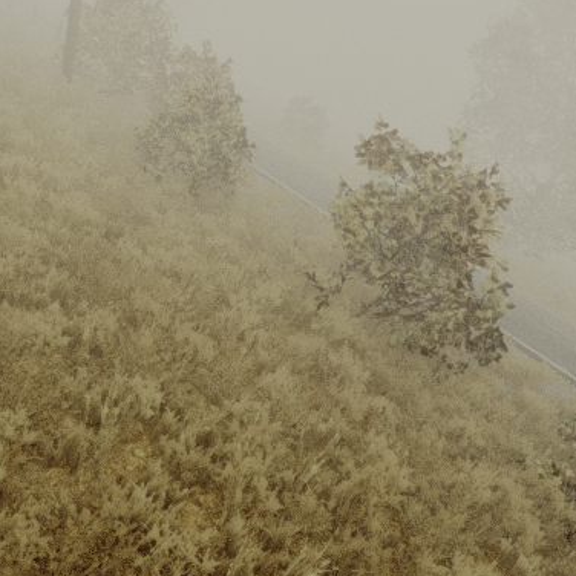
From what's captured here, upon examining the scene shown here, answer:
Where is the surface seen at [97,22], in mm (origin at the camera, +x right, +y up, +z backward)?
(-5959, 8322, -14554)

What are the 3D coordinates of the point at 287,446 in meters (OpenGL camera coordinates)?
(-0.01, -1.60, -5.25)

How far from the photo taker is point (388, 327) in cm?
878

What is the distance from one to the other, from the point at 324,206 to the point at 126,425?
12207 millimetres

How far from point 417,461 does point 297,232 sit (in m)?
7.29

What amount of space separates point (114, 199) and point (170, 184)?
282 cm

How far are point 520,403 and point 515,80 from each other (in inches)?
853

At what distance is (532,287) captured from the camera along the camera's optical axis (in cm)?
2190

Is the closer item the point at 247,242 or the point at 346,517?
the point at 346,517

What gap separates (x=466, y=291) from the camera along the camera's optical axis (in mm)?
7341

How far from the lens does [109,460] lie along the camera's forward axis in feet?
13.1

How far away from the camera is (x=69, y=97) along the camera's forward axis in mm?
12113

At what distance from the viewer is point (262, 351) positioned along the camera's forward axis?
6.15m

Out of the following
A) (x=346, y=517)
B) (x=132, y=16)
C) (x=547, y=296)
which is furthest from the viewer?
(x=547, y=296)

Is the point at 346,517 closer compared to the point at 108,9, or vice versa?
the point at 346,517

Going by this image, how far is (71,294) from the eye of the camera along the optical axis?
547 cm

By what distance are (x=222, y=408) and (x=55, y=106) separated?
9741 mm

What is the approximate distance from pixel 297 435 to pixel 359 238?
3169 millimetres

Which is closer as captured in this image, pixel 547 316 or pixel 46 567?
pixel 46 567

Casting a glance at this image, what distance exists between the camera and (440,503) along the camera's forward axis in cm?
534

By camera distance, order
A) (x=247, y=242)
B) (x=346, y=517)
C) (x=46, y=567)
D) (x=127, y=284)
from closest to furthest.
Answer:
(x=46, y=567) < (x=346, y=517) < (x=127, y=284) < (x=247, y=242)

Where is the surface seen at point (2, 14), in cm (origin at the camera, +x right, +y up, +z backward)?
(-1194, 1145, -1947)

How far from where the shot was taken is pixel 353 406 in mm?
5878
